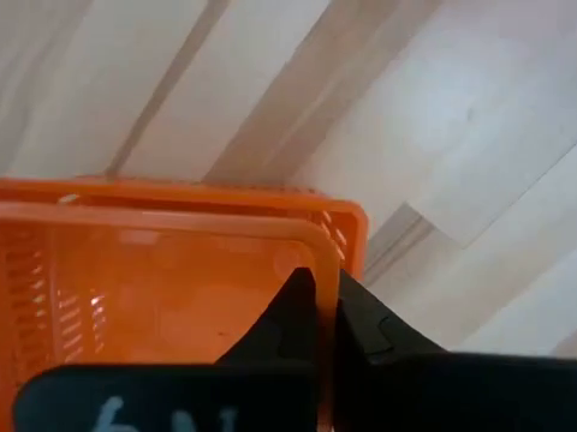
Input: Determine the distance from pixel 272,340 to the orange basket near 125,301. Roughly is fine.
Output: About 17 cm.
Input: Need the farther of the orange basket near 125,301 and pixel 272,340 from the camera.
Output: The orange basket near 125,301 is further away.
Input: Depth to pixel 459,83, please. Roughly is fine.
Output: Maybe 19 cm.
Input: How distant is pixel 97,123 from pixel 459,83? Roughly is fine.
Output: My estimate is 18 cm.
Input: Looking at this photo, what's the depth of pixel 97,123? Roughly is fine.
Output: Somewhere near 20 cm.
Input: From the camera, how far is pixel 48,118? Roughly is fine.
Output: It's about 20 cm away.
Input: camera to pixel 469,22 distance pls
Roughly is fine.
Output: Its depth is about 18 cm.
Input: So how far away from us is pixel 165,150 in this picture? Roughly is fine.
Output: Somewhere near 21 cm.
